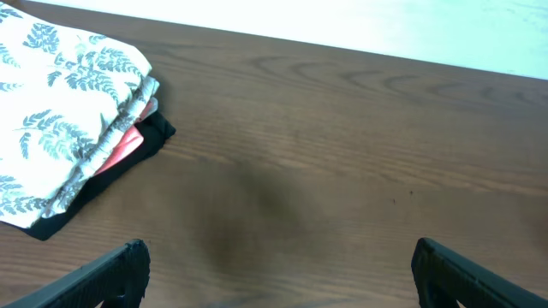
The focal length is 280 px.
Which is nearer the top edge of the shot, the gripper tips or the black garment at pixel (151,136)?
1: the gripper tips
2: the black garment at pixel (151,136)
2
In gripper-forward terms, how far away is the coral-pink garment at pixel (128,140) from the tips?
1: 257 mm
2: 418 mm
1
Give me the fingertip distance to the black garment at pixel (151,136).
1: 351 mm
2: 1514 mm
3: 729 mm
1
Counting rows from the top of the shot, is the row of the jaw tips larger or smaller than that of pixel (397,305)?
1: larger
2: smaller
2
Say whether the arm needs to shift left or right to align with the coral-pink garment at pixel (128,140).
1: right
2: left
2
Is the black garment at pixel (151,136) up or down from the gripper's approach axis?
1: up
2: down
2
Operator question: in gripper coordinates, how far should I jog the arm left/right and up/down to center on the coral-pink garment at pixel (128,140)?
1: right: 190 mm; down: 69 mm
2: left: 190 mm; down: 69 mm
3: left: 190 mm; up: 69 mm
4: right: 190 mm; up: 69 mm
2
